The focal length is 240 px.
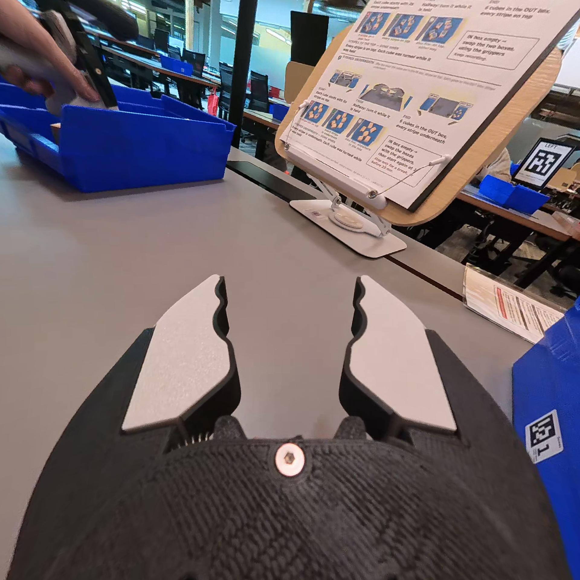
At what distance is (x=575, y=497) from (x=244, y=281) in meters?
0.28

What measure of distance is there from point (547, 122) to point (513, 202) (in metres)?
5.37

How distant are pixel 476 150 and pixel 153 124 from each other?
0.42 meters

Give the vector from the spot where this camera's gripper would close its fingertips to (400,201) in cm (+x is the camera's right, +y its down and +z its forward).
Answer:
(14.1, -10.6, 16.8)

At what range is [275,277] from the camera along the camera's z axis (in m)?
0.30

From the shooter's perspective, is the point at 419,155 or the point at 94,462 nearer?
the point at 94,462

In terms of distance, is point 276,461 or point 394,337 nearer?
point 276,461

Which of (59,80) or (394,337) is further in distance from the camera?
(59,80)

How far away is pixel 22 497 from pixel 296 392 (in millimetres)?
151

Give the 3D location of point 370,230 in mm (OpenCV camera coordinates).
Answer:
(164, -123, 498)

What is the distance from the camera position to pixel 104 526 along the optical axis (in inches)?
1.62

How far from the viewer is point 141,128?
0.33m

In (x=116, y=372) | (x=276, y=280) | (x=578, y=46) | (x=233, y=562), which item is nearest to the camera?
(x=233, y=562)

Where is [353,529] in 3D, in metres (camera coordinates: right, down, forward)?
(0.011, 0.040, 0.041)

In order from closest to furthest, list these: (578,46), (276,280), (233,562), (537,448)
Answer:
(233,562), (537,448), (276,280), (578,46)

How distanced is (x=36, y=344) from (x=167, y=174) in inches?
13.27

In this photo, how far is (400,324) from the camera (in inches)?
3.58

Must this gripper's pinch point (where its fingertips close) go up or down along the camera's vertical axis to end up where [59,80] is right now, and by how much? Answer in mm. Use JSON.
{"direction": "up", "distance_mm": 260}

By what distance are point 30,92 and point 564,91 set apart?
24.409 feet

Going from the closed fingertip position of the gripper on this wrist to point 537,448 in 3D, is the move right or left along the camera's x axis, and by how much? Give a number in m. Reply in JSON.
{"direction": "right", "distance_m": 0.179}

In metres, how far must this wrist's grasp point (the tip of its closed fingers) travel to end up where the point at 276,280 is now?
0.15

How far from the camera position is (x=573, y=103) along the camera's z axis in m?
4.36

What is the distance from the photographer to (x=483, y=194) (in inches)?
58.34

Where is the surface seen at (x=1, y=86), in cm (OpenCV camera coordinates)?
(-40.5, -28.6, 34.2)

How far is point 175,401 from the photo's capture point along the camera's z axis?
65mm

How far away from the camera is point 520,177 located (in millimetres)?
1941

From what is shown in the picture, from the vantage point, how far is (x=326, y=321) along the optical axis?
0.858 ft
